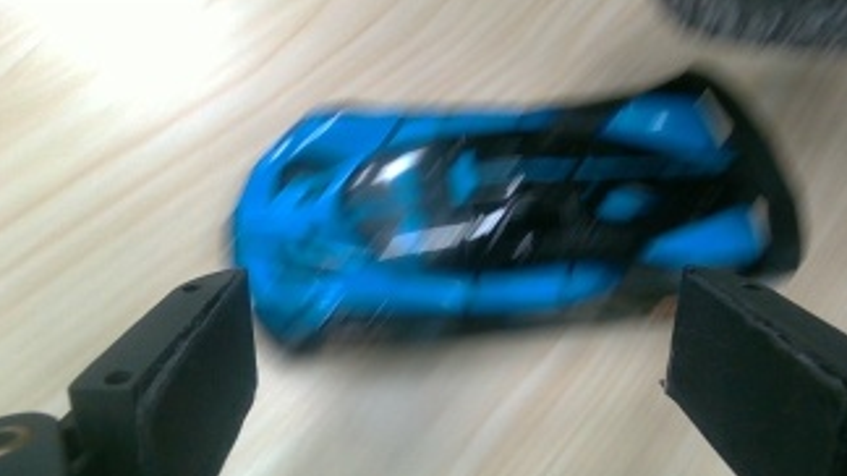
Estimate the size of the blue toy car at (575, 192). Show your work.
Physical size ≈ 14.8 cm
Edges: (233, 239), (775, 166)
Size in pixels = sqrt((775 - 233)^2 + (239 - 166)^2) = 547 px
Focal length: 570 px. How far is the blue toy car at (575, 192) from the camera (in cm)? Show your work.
Depth = focal length * physical size / size in pixels = 570 * 14.8 / 547 = 15.4 cm
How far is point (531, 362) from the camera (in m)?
0.160
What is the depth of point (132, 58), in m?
0.198
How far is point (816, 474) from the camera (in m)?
0.066
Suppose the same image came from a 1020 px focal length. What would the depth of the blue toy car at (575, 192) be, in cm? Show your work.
Depth = focal length * physical size / size in pixels = 1020 * 14.8 / 547 = 27.6 cm
